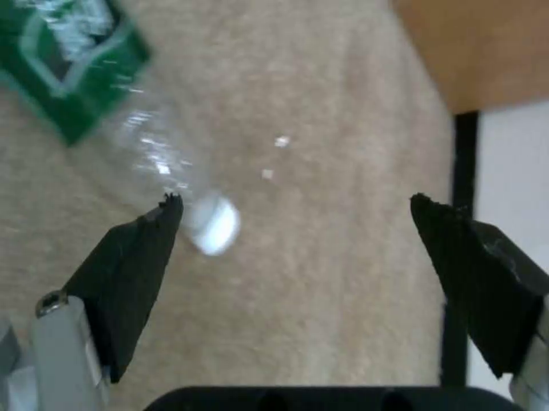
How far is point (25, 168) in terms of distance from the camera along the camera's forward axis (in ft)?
0.447

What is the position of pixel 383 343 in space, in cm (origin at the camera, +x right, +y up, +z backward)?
(13.9, -13.3, -35.8)

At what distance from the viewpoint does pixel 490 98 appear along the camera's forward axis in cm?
54.4

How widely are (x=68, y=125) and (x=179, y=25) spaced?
84 mm

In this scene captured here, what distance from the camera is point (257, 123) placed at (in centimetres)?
22.8

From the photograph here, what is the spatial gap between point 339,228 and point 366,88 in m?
0.135

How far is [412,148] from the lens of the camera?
16.27 inches

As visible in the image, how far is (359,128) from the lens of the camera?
0.323 m

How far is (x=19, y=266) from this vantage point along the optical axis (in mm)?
134

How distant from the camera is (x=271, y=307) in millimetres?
237

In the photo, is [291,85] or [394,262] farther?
[394,262]

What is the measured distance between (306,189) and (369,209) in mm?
111

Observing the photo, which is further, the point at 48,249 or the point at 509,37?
the point at 509,37

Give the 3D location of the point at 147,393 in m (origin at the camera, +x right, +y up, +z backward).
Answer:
(-0.079, -0.088, -0.172)

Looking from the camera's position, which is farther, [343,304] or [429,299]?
[429,299]

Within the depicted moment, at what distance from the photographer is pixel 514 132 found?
1.745ft

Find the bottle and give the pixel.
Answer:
(86, 63)

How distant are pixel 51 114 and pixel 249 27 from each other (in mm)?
143
